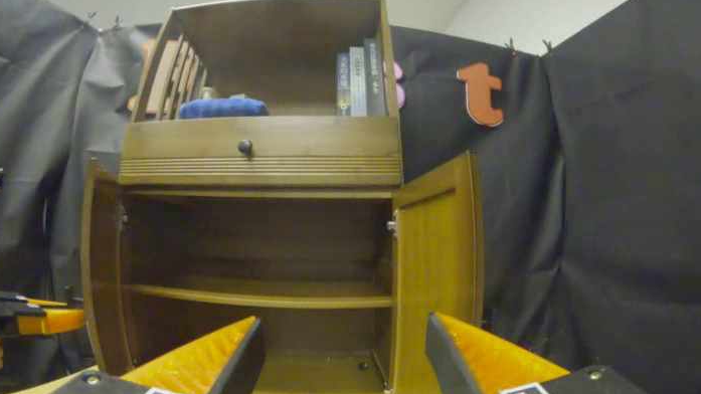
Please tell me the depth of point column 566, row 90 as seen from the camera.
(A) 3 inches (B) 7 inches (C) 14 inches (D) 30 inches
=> (D)
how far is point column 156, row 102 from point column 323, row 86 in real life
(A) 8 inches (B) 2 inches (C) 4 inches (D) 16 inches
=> (D)
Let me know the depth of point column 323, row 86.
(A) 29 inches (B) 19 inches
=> (A)
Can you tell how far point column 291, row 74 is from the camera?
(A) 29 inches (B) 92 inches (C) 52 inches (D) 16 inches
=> (A)
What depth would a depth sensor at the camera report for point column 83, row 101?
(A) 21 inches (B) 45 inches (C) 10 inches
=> (A)
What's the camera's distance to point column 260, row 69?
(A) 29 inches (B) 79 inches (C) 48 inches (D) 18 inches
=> (A)
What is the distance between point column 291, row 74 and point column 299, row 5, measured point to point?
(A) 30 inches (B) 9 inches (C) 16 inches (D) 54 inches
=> (B)
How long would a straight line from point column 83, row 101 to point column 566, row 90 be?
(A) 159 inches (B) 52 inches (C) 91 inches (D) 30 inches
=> (B)
